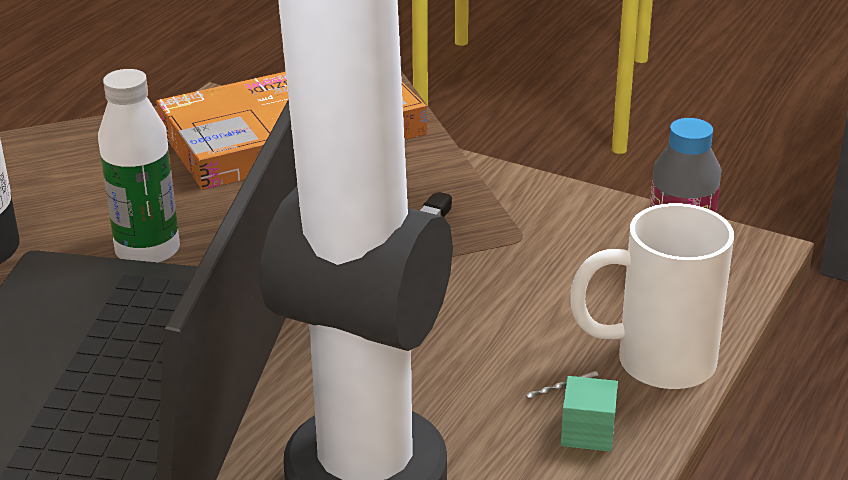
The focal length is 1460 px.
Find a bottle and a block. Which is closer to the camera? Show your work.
Bottle: at (137, 171), depth ≈ 105.0 cm
Block: at (589, 413), depth ≈ 90.5 cm
Comparison: 90.5 < 105.0
Answer: block
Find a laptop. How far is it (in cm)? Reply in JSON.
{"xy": [113, 343], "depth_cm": 99.3}
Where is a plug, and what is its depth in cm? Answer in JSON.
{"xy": [438, 204], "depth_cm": 113.6}
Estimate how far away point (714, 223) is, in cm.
95.8
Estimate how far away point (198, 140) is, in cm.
119.0
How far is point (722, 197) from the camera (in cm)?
258.6
